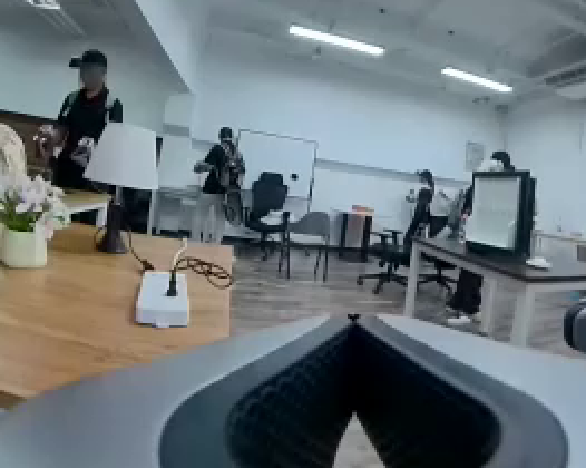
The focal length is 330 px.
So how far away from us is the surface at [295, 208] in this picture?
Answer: 4.99 m
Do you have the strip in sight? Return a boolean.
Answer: True
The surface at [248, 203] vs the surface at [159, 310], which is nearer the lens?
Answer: The surface at [159, 310]
